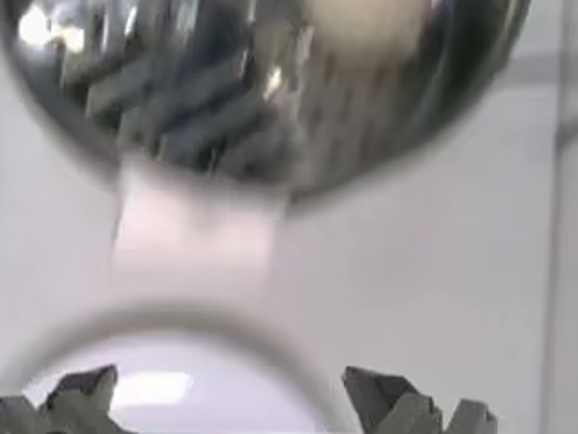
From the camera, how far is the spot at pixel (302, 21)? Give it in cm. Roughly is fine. 36 centimeters.
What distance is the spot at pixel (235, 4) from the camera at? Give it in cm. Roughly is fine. 36 centimeters.
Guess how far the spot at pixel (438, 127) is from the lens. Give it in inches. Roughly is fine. 12 inches.
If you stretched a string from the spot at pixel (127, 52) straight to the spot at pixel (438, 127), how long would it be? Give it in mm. 179 millimeters.
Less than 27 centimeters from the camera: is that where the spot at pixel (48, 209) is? No.
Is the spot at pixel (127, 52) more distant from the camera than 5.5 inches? Yes.
